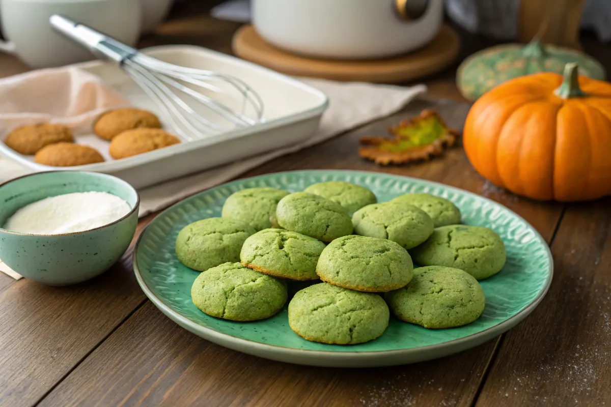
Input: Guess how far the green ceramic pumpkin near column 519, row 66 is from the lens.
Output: ~98.7 centimetres.
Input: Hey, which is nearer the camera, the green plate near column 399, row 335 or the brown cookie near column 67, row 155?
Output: The green plate.
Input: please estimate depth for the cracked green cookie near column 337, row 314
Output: ~58.2 centimetres.
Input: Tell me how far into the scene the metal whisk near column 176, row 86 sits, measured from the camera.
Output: ~85.1 centimetres.
